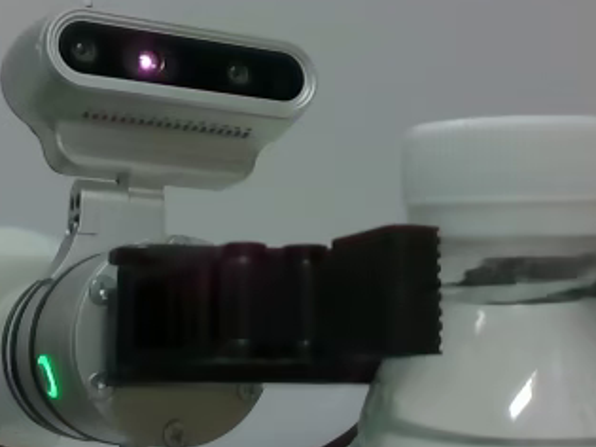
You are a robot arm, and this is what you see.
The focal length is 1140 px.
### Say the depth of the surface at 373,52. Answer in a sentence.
It's about 0.775 m away.

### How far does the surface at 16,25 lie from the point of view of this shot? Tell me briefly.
Roughly 0.731 m from the viewpoint.

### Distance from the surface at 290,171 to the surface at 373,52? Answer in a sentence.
I'd say 0.097 m.

